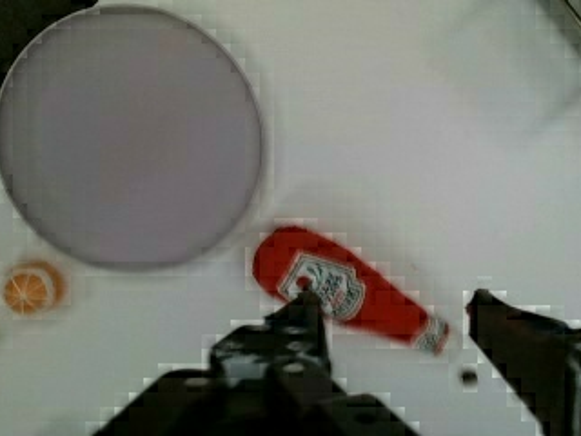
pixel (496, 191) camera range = 0.528 metres
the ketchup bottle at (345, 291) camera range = 0.511 metres
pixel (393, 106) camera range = 0.529 metres
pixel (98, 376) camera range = 0.528 metres
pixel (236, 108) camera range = 0.528 metres
